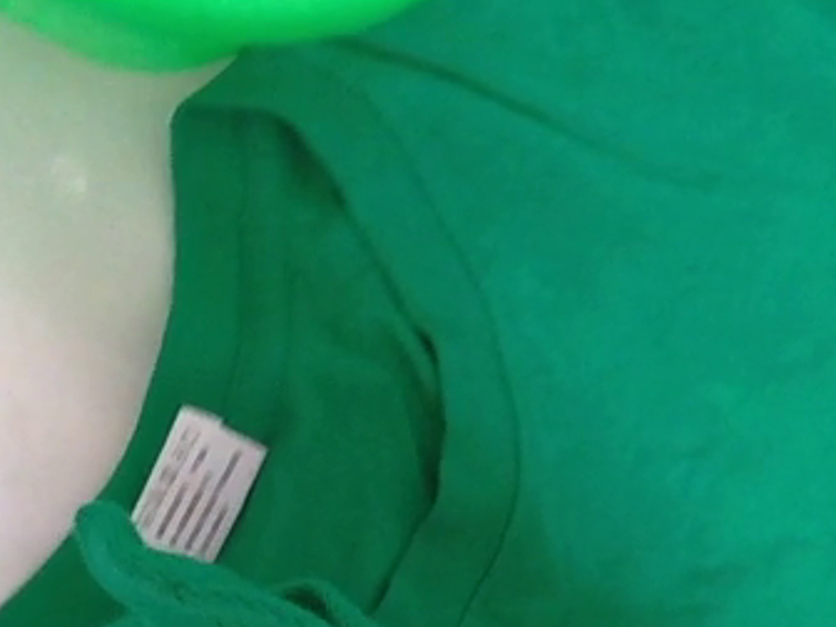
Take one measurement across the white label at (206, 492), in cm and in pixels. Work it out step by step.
Actual span ≈ 2.1 cm
Endpoints: (156, 469), (241, 509)
Span in the image = √((241 − 156)² + (509 − 469)²) = 94 px
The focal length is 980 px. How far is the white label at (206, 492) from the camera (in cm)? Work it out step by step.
Depth = focal length × actual span / span in the image = 980 × 2.1 / 94 = 21.9 cm
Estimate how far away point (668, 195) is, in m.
0.263
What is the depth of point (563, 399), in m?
0.248
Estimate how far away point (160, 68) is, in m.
0.221
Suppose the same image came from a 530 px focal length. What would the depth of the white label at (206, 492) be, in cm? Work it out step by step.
Depth = focal length × actual span / span in the image = 530 × 2.1 / 94 = 11.8 cm
